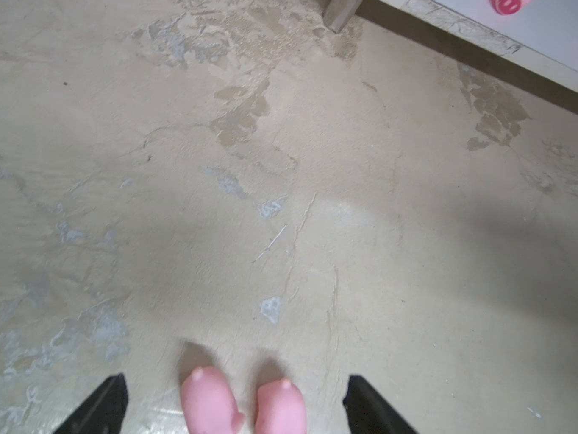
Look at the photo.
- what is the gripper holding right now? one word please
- nothing
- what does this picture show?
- it's a view looking down at a worn, cracked beige floor, with two rounded pink things and dark gripper tips at the bottom edge and part of a white piece of furniture at the top right.
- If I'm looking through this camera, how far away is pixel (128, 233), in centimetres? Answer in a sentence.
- The depth of pixel (128, 233) is 17.8 centimetres.
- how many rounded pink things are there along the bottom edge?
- there are two of them.
